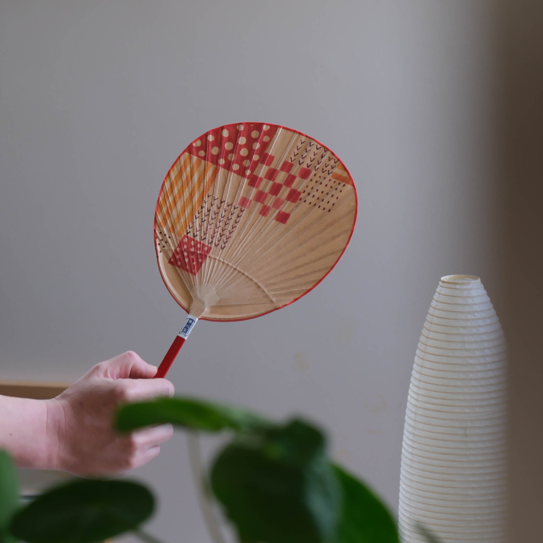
Prompt: The green leaf at (187, 415) further away than the red fan rim? True or false?
Response: False.

Prompt: What's the distance to the spot at pixel (27, 423) from the camera position in mm? Reply in plain English.
Response: It's about 949 mm away.

Prompt: Which one is more in the foreground, the spot at pixel (310, 180) or the spot at pixel (487, 141)? Reply in plain English.
Response: The spot at pixel (310, 180) is closest.

Prompt: The red fan rim at (291, 300) from the spot at pixel (507, 101), distance in mm? Reply in plain English.
Response: It's about 547 mm.

Prompt: How much distance separates the camera from the spot at pixel (507, 101) in mm? Reply in plain English.
Response: The spot at pixel (507, 101) sits about 1286 mm away.

Prompt: how far is it the green leaf at (187, 415) to the spot at pixel (310, 180)
Answer in mm. Reply in plain English.
Response: Around 505 mm.

Prompt: How far are the spot at pixel (487, 141) and the spot at pixel (27, 423) from each other in mm? Reply in plain English.
Response: About 794 mm apart.

